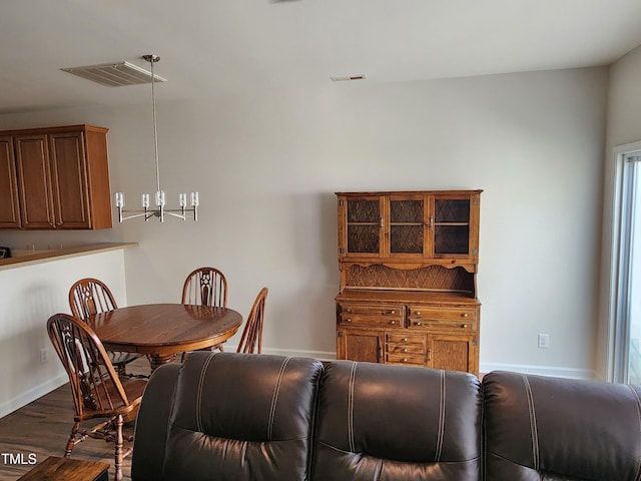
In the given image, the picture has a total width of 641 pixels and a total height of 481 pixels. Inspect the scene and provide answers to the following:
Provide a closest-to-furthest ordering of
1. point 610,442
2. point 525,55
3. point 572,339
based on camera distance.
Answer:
point 610,442 < point 525,55 < point 572,339

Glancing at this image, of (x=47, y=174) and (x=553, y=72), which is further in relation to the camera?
(x=47, y=174)

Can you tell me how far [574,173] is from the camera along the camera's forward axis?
3451mm

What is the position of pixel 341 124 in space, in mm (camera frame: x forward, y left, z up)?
(3830, -190, 1071)

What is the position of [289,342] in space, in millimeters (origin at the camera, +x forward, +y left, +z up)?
(4117, 304, -1012)

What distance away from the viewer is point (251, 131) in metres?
4.02

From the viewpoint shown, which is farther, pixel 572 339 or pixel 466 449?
pixel 572 339

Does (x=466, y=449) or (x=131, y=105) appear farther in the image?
(x=131, y=105)

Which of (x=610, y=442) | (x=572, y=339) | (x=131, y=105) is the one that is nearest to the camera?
(x=610, y=442)

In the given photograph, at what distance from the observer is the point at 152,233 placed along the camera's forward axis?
4.38 metres

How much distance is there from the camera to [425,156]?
145 inches

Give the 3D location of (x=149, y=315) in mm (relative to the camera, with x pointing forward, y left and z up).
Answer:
(3092, 1276, -558)

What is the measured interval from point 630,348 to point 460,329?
1.23 m

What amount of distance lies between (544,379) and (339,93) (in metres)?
3.03

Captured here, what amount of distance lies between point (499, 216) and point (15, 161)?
477cm

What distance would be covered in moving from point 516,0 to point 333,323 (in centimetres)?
289

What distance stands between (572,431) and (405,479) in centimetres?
56

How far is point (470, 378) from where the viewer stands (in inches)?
60.3

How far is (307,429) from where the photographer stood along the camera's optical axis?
152 centimetres

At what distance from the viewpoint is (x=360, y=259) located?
3604 millimetres

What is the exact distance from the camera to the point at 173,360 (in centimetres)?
356

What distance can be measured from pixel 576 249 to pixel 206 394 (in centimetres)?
327

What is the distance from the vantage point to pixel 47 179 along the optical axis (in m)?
4.20
